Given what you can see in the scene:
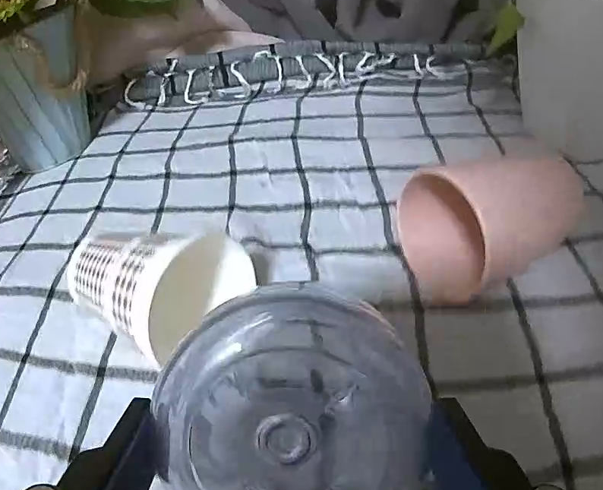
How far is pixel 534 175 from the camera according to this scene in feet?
0.79

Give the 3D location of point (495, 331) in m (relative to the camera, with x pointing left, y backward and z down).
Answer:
(-0.105, -0.233, 0.045)

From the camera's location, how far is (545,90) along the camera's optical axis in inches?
14.28

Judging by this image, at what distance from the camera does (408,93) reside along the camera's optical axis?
1.618 ft

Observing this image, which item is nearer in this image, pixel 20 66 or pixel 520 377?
pixel 520 377

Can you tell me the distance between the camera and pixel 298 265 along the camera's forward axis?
285 millimetres

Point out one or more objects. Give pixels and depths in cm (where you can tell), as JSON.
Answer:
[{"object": "pink cup", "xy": [489, 226], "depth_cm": 20.9}, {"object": "white patterned cup", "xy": [162, 287], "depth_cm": 19.3}, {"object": "white planter", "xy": [584, 74], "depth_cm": 32.2}, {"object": "sunflower pot", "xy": [33, 105], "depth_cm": 40.6}, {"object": "clear cup", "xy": [292, 431]}]

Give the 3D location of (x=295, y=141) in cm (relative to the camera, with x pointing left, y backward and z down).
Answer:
(0.6, -41.8, -9.4)

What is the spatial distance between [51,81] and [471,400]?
455 millimetres

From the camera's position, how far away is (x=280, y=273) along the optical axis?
28.0 centimetres

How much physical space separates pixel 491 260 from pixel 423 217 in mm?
60

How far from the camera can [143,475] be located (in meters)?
0.09

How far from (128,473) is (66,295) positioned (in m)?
0.24

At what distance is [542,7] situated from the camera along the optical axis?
1.020 feet

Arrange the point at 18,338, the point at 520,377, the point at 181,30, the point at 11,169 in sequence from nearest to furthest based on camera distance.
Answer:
the point at 520,377 → the point at 18,338 → the point at 11,169 → the point at 181,30

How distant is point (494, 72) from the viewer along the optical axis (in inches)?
19.28

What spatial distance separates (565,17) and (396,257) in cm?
24.7

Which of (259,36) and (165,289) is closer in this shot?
(165,289)
